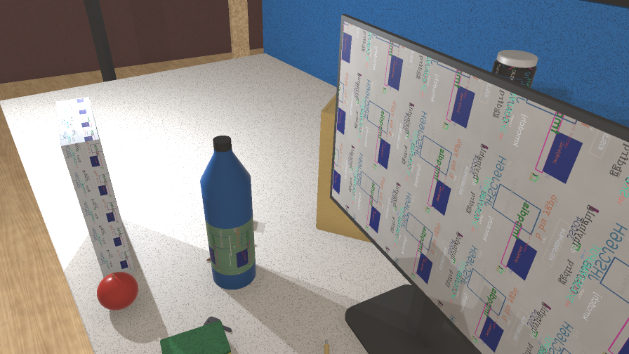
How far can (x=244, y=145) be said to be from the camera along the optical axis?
134.0 centimetres

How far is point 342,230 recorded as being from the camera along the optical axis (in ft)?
3.227

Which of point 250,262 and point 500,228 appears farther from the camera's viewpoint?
point 250,262

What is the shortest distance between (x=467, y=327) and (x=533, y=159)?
282 mm

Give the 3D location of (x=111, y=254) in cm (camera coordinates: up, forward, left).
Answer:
(-15.1, 82.7, 39.4)

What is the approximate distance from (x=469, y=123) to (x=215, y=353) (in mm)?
521

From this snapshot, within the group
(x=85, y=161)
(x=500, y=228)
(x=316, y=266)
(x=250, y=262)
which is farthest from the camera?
(x=316, y=266)

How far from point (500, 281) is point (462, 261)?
0.062 m

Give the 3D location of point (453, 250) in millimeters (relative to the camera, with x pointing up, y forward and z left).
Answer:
(-102, 595, -195)

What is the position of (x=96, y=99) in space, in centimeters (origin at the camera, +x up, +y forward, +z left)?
(29.2, 160.6, 82.1)

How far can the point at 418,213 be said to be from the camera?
649 millimetres

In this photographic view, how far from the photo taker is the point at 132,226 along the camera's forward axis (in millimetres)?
994

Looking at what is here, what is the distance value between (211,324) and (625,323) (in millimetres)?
585

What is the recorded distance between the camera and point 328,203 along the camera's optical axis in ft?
3.143

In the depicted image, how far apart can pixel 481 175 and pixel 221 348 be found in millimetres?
486

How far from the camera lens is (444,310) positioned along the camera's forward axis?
0.645m

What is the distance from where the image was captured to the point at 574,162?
41.0cm

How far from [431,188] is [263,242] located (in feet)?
1.547

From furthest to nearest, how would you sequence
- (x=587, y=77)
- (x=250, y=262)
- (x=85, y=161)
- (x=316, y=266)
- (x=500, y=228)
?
(x=587, y=77), (x=316, y=266), (x=250, y=262), (x=85, y=161), (x=500, y=228)

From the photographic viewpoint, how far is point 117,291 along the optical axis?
758 millimetres

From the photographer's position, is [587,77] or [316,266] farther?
[587,77]

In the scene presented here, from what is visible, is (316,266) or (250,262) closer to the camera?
(250,262)

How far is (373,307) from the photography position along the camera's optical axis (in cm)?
80.5
